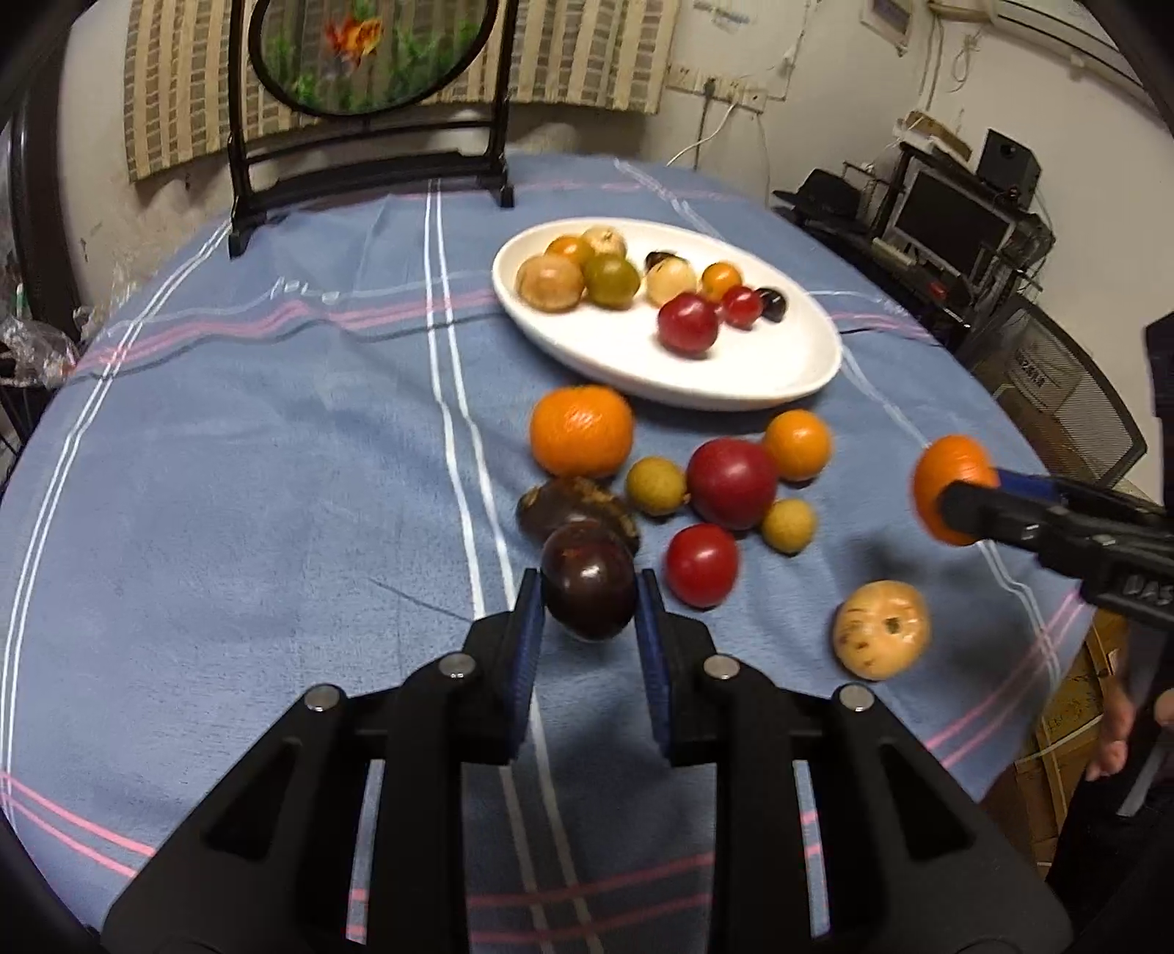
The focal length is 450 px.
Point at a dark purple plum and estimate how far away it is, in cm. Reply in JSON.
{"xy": [588, 587], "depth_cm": 10.7}
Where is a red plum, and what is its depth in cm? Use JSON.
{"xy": [731, 483], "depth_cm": 18.2}
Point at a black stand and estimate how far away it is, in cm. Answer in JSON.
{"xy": [366, 110], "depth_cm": 36.0}
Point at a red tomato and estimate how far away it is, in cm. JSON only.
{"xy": [700, 565], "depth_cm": 16.1}
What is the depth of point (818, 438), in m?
0.211
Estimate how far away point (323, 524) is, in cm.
17.1
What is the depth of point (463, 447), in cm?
19.8
